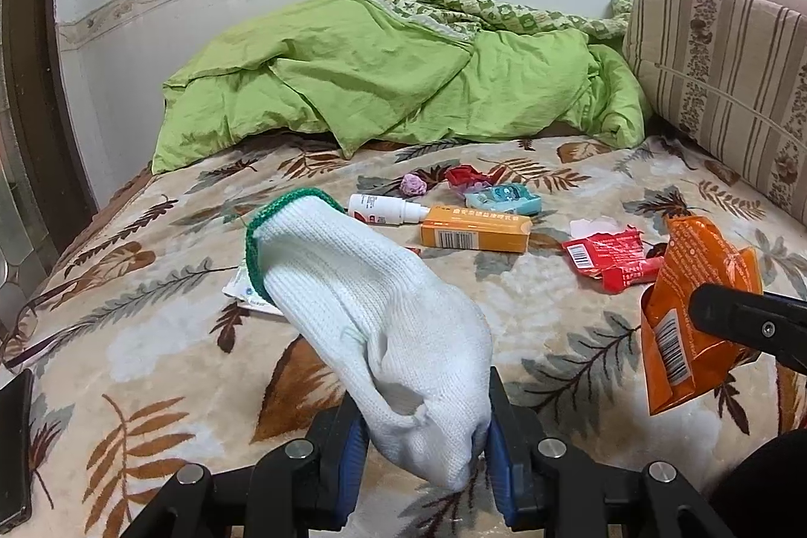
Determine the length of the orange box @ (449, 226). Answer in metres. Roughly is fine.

0.11 m.

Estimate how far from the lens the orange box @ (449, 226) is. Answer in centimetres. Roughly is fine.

35 cm.

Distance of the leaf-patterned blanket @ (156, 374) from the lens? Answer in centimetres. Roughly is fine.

22 cm.

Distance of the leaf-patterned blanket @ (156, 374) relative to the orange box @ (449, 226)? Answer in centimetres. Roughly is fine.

29 cm.

